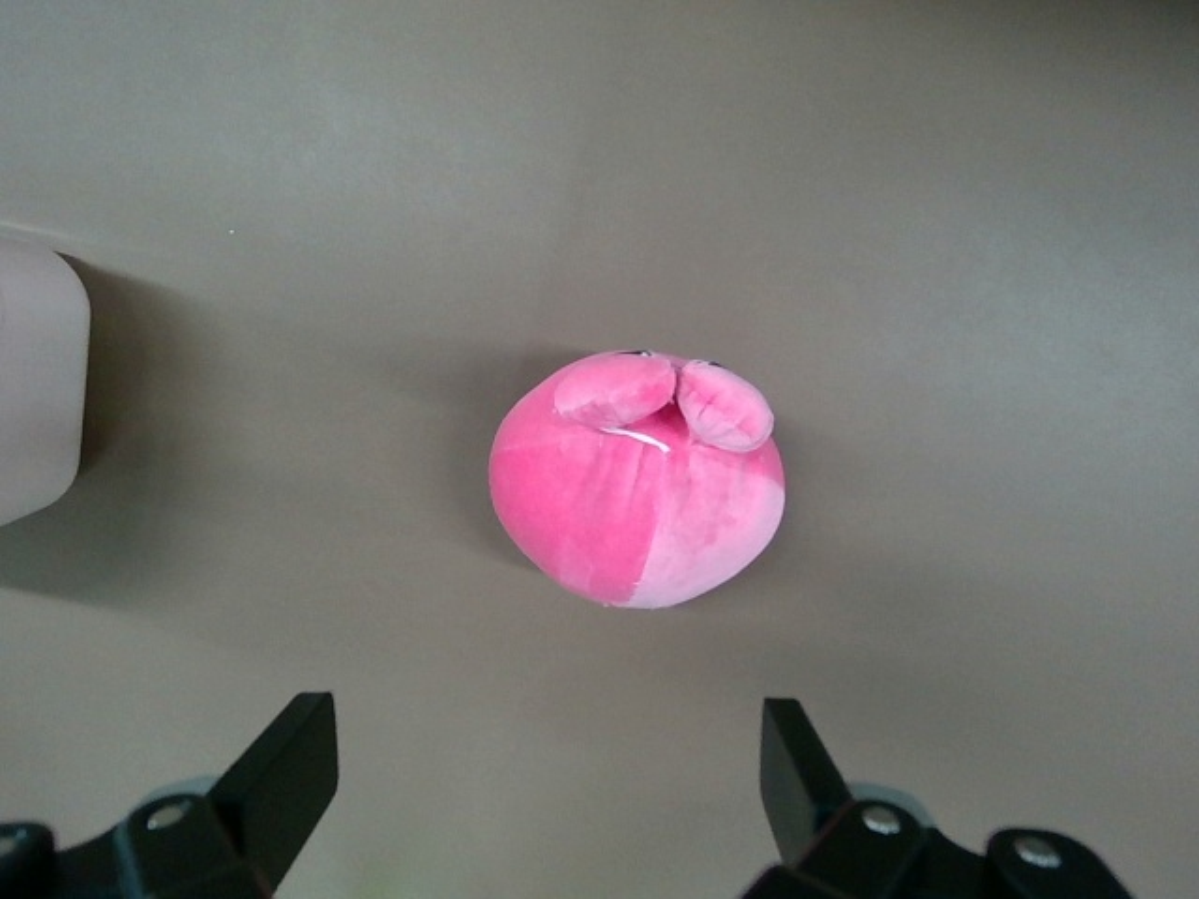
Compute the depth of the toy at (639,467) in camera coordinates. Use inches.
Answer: 15.5 in
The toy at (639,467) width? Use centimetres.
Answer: 17.9 cm
